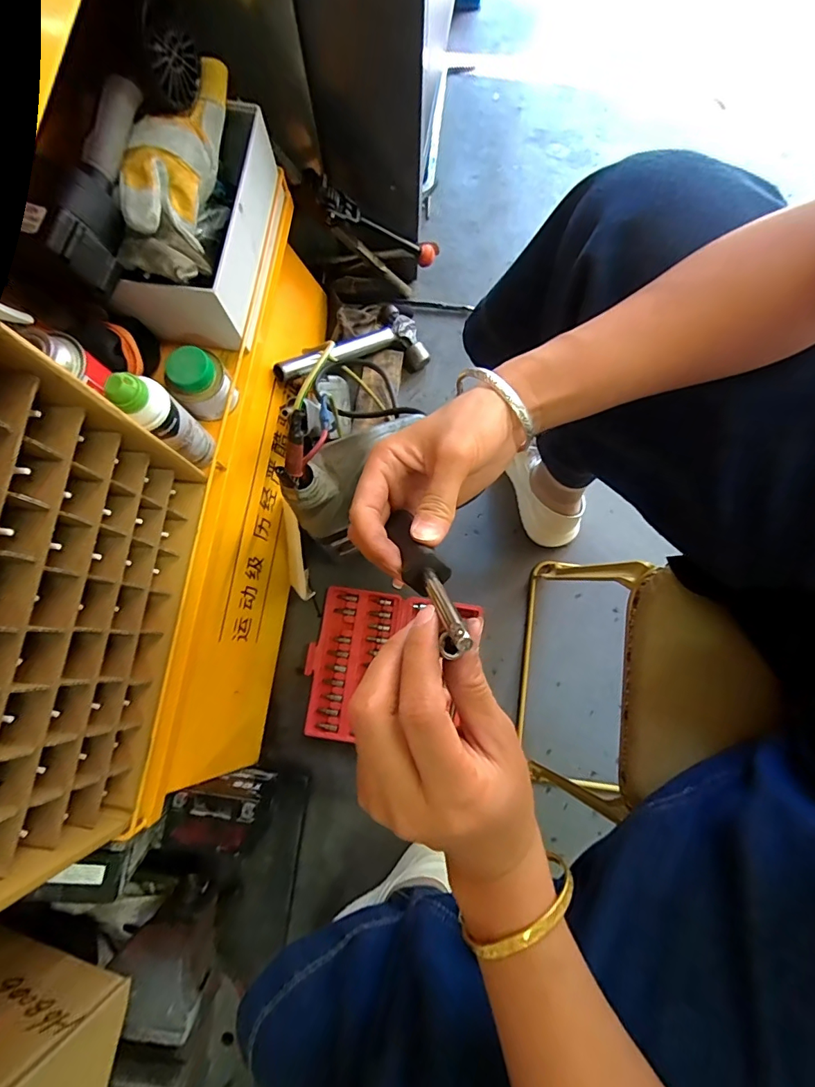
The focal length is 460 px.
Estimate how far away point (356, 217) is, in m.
0.69
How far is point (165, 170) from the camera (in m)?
0.45
